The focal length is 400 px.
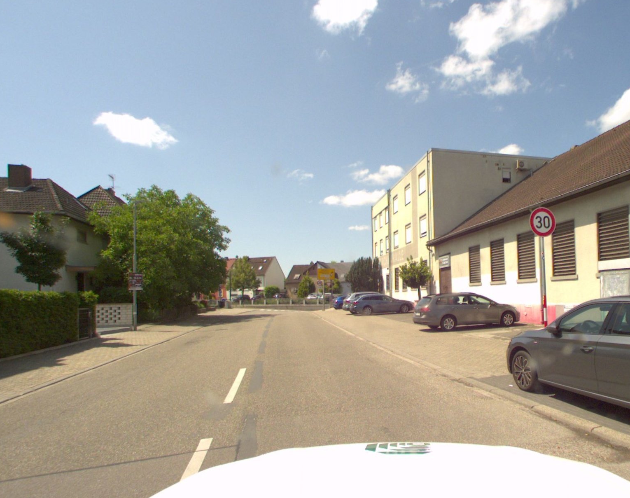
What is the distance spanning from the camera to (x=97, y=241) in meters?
32.4

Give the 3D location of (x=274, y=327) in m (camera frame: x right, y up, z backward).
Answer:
(-1.76, -3.83, -19.93)

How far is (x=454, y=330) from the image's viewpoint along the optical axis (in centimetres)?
1468

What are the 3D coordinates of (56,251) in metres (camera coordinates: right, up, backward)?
(-9.02, -0.19, -16.66)

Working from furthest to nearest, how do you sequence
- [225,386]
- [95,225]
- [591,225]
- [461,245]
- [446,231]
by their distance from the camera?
[95,225] > [446,231] > [461,245] > [591,225] > [225,386]

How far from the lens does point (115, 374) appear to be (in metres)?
9.67

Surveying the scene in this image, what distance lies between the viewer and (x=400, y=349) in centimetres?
1058

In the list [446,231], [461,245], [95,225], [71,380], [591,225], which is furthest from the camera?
[95,225]

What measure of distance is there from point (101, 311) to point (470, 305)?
17960 millimetres

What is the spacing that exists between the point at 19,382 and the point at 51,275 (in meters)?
7.98

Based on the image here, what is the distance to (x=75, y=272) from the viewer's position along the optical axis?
94.9ft

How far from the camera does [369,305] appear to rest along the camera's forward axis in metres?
28.0

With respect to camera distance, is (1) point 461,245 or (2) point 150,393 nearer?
(2) point 150,393

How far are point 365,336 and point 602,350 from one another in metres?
10.6

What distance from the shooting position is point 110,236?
34.7 metres

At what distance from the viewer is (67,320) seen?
16166 mm

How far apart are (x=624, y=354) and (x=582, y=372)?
0.69 metres

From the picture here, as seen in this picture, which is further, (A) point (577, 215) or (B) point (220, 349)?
(A) point (577, 215)

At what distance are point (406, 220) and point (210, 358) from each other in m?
25.7

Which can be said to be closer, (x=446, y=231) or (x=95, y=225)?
(x=446, y=231)

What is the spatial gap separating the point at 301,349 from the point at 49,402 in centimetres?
585

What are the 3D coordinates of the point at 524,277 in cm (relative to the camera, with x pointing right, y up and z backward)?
(947, -118, -1647)

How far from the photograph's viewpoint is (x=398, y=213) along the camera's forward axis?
36.0 meters
